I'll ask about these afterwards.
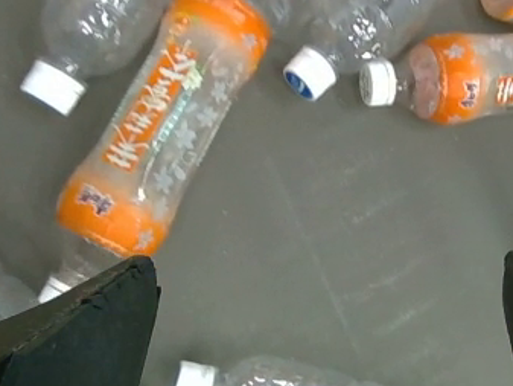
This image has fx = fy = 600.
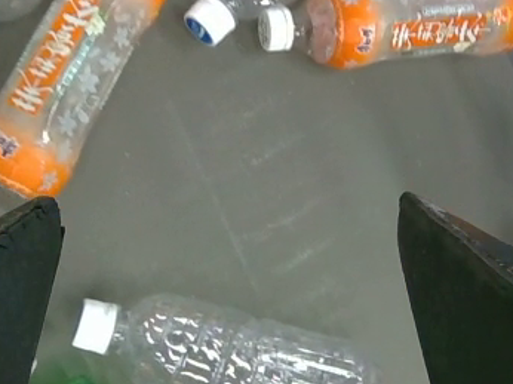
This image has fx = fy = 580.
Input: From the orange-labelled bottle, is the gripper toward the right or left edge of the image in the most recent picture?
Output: left
